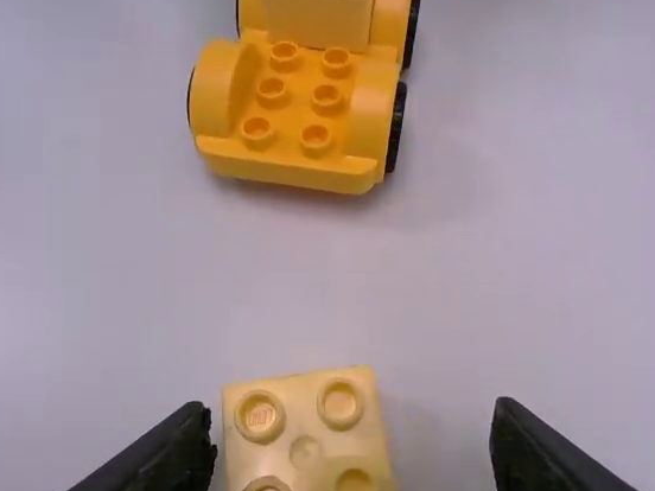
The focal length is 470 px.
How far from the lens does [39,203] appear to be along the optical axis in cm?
14.6

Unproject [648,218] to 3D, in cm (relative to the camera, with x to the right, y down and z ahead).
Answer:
(10.0, -0.8, 14.0)

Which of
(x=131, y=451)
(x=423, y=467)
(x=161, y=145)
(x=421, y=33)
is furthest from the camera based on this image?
(x=421, y=33)

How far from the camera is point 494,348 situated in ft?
0.394

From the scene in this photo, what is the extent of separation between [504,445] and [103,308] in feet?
0.346

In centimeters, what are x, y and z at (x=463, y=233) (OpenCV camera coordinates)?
(4.1, -0.4, 13.8)

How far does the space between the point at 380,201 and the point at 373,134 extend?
2.6cm

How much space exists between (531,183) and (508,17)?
0.087 metres

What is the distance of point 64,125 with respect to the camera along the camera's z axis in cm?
16.3

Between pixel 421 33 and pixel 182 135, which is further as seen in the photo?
pixel 421 33

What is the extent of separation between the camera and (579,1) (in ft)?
0.641

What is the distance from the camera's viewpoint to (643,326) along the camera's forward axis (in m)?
0.122

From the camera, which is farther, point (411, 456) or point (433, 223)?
point (433, 223)

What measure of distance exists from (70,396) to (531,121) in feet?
0.537

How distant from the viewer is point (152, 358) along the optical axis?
0.395ft

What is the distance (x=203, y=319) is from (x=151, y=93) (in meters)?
0.092

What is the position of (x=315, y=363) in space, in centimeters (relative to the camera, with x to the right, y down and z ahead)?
(-0.3, 3.0, 11.9)

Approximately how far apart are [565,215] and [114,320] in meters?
0.135

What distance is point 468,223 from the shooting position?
0.458 ft

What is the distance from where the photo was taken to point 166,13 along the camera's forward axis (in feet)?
0.637

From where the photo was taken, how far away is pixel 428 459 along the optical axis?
0.107m

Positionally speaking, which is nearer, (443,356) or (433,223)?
(443,356)

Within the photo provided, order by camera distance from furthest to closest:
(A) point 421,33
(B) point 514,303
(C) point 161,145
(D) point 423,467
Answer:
(A) point 421,33, (C) point 161,145, (B) point 514,303, (D) point 423,467
